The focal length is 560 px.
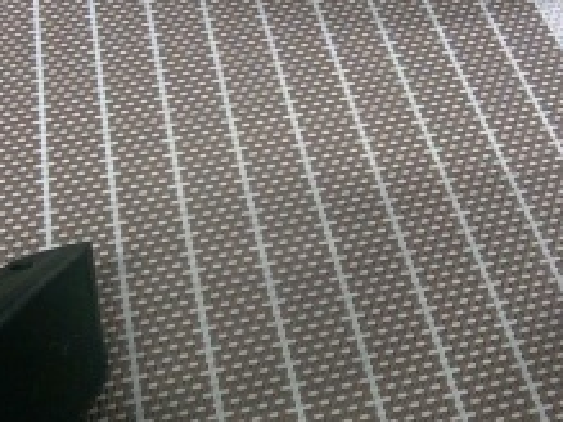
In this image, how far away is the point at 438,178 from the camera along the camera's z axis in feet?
0.359

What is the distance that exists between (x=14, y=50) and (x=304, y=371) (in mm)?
98

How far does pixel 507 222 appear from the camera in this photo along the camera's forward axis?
10.4 cm

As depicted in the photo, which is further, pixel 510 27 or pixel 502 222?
pixel 510 27

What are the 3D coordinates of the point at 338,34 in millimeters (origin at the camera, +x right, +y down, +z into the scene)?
(13, -40, 130)

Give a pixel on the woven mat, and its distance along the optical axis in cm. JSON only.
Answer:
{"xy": [320, 196], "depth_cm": 10.9}

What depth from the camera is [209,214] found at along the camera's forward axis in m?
0.108

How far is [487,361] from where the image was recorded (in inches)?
3.59

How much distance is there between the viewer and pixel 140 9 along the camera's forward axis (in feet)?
0.449

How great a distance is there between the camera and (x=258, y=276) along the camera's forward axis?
0.333ft

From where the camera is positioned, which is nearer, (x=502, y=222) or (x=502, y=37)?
(x=502, y=222)

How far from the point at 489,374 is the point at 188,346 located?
0.051 metres

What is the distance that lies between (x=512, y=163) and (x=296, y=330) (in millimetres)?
56

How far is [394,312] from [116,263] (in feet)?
0.169

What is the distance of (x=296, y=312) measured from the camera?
0.098 m

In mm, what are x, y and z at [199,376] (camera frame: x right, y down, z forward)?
(-14, 28, 93)

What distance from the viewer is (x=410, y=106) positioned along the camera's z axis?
0.118 metres
